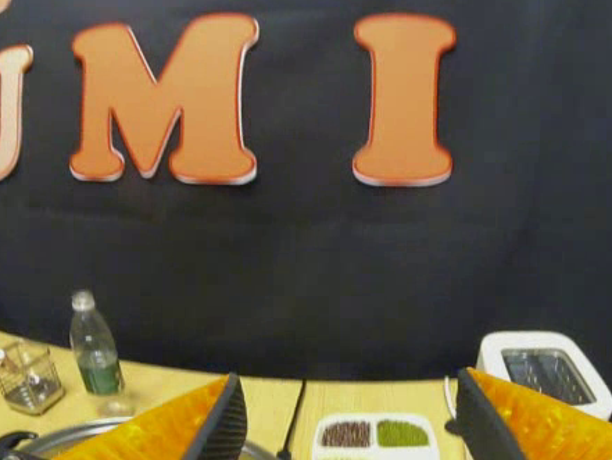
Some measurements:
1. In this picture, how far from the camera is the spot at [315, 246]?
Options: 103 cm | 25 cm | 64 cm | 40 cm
64 cm
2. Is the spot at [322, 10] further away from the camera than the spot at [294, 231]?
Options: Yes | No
No
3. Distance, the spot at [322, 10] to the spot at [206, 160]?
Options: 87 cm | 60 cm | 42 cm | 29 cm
29 cm
